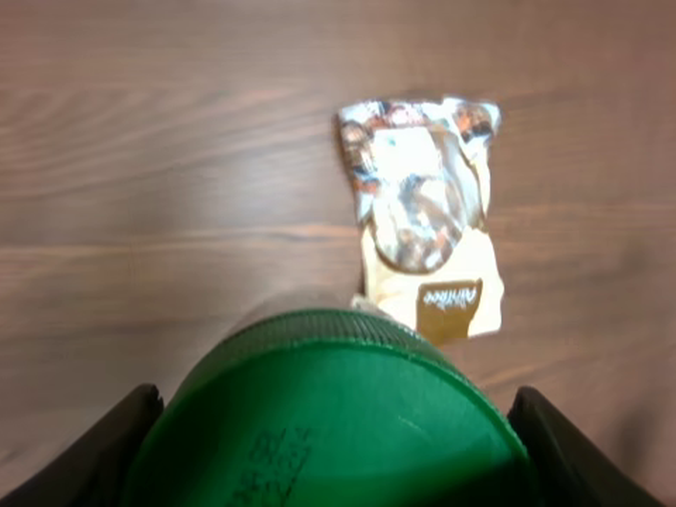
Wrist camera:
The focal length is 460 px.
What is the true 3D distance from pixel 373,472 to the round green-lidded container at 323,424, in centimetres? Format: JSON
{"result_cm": 1.1}
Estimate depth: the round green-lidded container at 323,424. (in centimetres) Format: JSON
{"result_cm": 6.9}
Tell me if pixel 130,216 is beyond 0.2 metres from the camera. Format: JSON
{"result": true}
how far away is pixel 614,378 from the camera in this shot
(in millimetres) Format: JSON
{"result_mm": 519}
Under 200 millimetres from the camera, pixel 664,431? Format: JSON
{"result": false}
